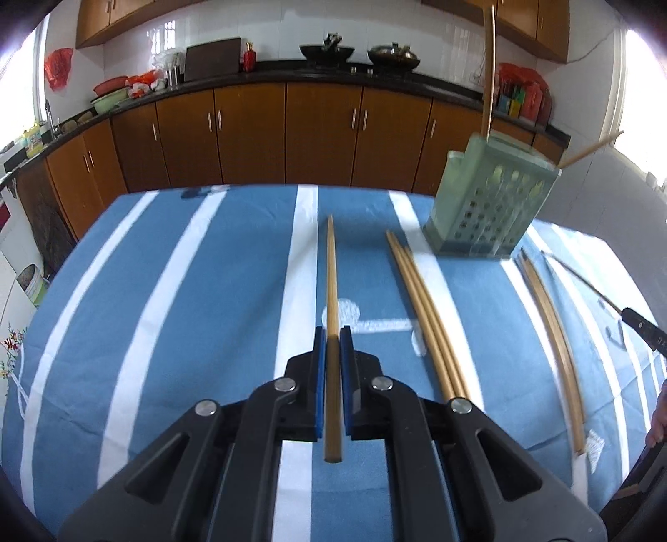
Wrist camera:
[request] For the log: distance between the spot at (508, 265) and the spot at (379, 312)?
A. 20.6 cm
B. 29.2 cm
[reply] A
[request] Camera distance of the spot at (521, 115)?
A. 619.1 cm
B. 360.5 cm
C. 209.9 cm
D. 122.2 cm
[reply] D
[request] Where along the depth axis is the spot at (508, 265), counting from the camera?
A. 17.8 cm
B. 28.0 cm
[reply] B
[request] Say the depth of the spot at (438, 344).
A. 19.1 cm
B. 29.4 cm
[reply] A
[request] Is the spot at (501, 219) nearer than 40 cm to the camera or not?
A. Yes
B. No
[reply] A
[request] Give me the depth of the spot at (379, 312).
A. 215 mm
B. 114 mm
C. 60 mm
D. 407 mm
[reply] A
